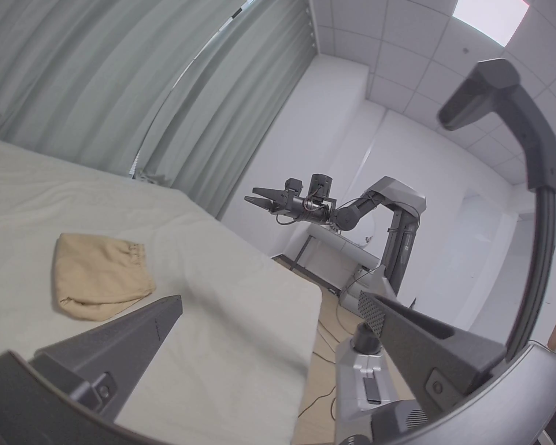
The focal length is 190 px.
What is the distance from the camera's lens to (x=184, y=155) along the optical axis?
4.668 feet

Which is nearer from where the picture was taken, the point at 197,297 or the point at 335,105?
the point at 197,297

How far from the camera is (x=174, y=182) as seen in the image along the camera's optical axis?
62.82 inches

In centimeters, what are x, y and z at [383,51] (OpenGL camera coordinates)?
(132.0, 199.4, -156.4)

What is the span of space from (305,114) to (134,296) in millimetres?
2477

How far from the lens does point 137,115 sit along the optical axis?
2.941 feet

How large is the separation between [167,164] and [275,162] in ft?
4.212

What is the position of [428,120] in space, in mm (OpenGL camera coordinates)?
(2363, 1501, -2226)

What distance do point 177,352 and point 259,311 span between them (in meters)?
0.356

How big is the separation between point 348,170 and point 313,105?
1089 millimetres

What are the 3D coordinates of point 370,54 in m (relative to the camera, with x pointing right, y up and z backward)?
(1.221, 2.084, -1.726)

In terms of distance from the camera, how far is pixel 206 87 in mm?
1157

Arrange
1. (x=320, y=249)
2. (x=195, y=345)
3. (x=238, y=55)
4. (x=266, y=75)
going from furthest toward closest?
(x=320, y=249) > (x=266, y=75) > (x=238, y=55) > (x=195, y=345)

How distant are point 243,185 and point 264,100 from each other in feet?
3.430

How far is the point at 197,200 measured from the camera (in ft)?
5.940

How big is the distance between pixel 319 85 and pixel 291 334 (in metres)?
2.724

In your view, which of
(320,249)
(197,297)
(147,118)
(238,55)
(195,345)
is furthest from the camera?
(320,249)

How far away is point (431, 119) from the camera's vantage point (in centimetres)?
216.1

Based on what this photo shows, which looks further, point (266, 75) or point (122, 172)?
point (266, 75)

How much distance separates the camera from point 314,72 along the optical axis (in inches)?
84.26

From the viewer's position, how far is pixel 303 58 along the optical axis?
1.937 meters

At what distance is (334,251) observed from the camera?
104.49 inches

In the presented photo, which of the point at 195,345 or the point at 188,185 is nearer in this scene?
the point at 195,345
